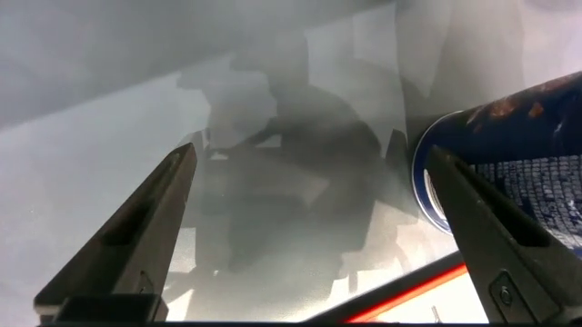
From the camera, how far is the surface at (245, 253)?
5 inches or so.
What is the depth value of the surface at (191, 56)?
Looks like 5 inches.
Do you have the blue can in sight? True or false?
True
